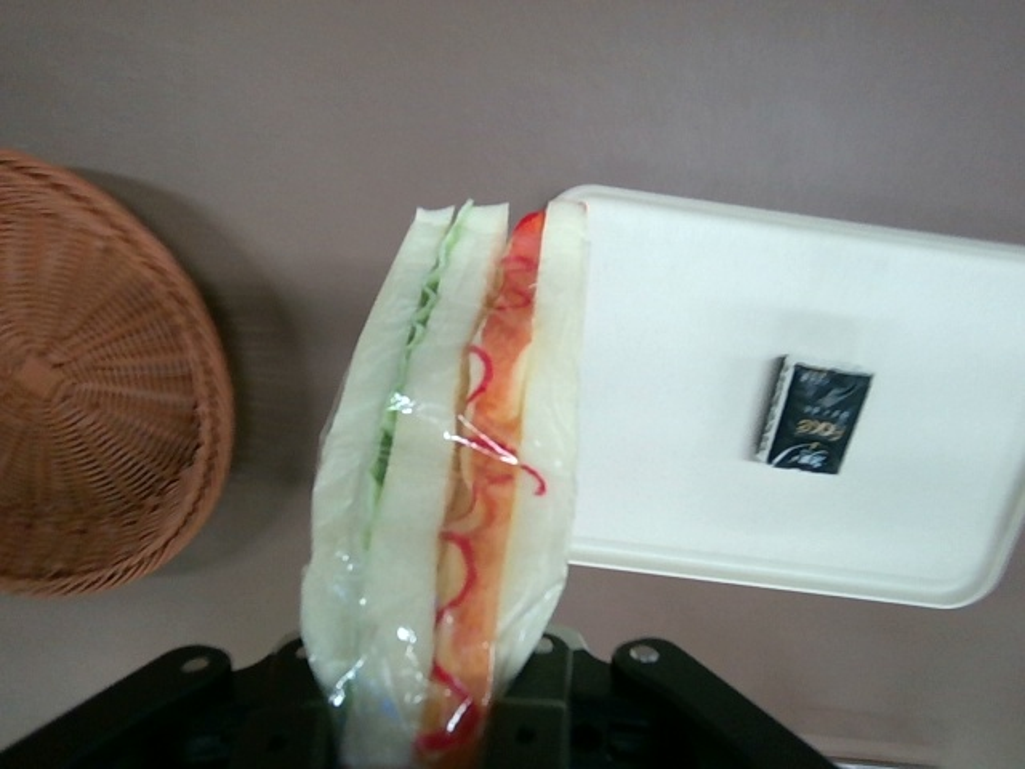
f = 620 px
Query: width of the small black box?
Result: The small black box: about 0.057 m.
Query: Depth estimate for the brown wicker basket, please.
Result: Depth: 0.430 m.
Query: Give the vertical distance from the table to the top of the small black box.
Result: Its top is 0.027 m up.
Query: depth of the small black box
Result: Estimated at 0.413 m.
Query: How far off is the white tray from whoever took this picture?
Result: Its depth is about 0.420 m.
